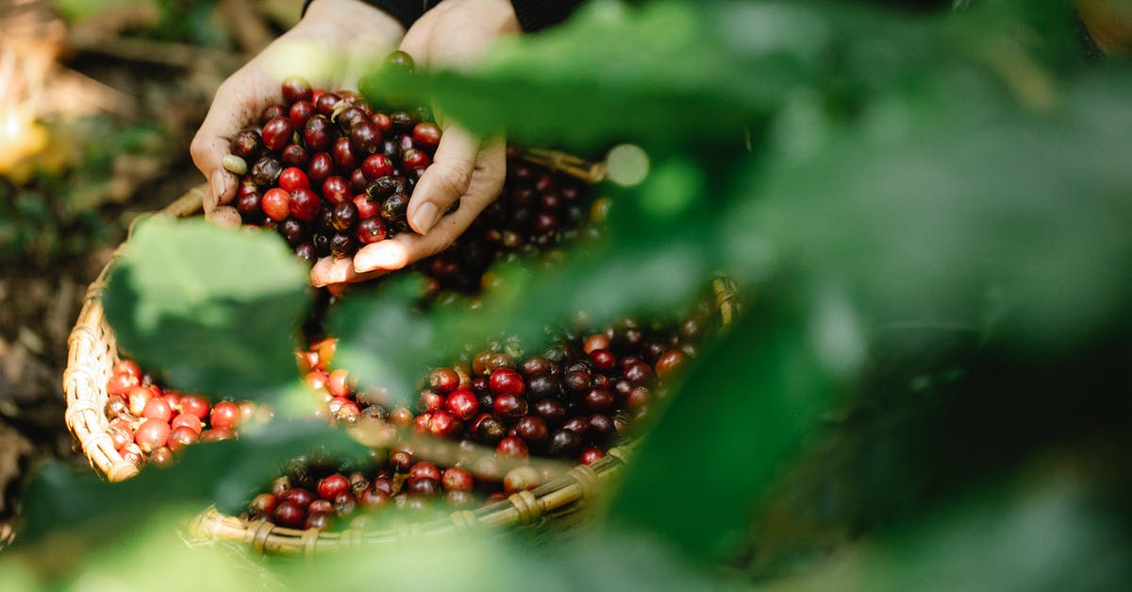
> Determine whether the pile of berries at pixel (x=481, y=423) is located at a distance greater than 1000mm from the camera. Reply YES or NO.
NO
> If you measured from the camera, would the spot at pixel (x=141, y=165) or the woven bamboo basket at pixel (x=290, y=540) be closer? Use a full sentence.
Of the spot at pixel (x=141, y=165) and the woven bamboo basket at pixel (x=290, y=540), the camera is closer to the woven bamboo basket at pixel (x=290, y=540).
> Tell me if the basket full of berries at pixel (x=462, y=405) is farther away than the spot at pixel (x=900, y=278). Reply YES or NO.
YES
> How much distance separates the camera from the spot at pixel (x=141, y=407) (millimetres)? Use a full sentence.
The distance between the lens and the spot at pixel (x=141, y=407) is 625mm.
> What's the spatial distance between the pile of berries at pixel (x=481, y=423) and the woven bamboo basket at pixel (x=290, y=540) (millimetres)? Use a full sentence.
Taking depth into account, the pile of berries at pixel (x=481, y=423) and the woven bamboo basket at pixel (x=290, y=540) are 135mm apart.
